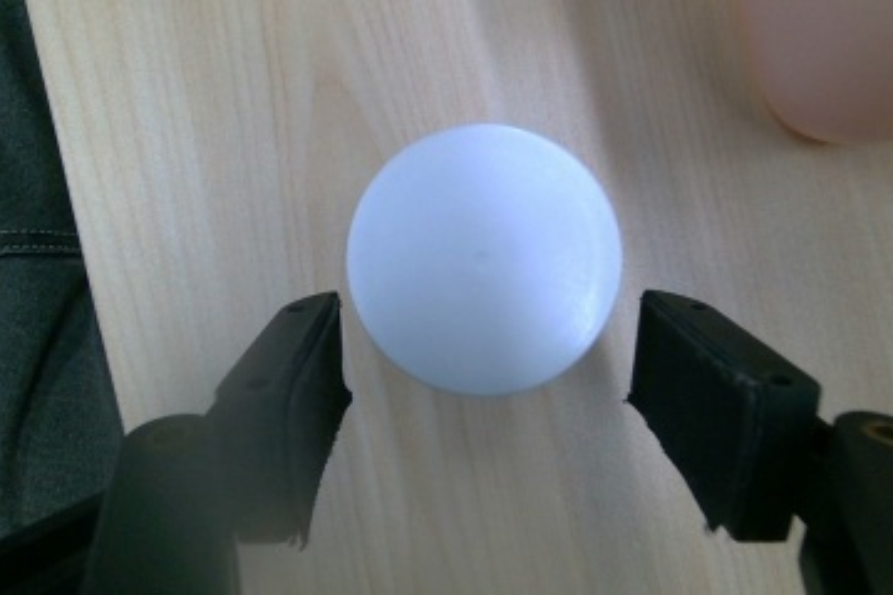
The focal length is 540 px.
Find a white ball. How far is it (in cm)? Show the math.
Pixel: (482, 241)
Endpoints: (348, 260), (621, 260)
Apparent size = 621 - 348 = 273 px
True size: about 4.2 cm
Depth = focal length * true size / apparent size = 540 * 4.2 / 273 = 8.3 cm
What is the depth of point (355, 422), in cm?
13.9
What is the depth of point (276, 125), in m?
0.135
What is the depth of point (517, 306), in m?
0.081
